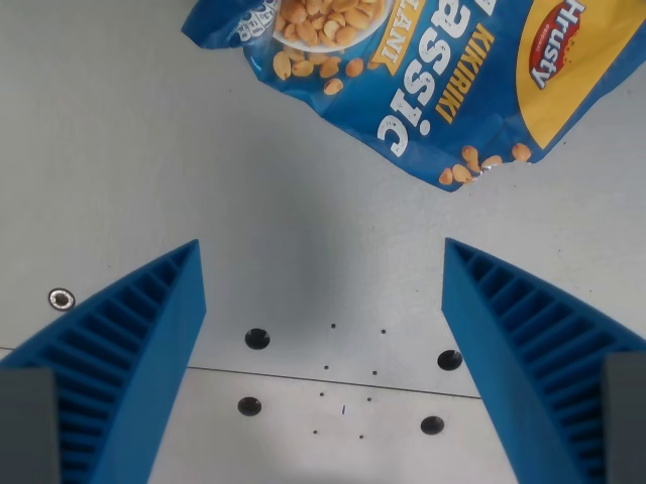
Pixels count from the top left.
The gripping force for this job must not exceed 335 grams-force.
Can you tell how far the grey bench at <121, 151> is from the camera? Roughly is fine.
Answer: Maybe 37 centimeters.
Find the distance between the spot at pixel <320, 331> and the camera. Roughly is fine.
Answer: 43 centimeters from the camera.
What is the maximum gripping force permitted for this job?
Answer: 335 grams-force
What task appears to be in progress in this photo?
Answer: A gripper with open fingers appears to be positioned to pick up a snack packet from a flat surface.
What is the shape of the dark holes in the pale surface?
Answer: Round
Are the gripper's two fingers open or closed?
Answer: The two fingers are open, with a wide gap between them.
Need depth of the spot at pixel <14, 126> from the camera. Roughly is fine.
Answer: Somewhere near 37 centimeters.
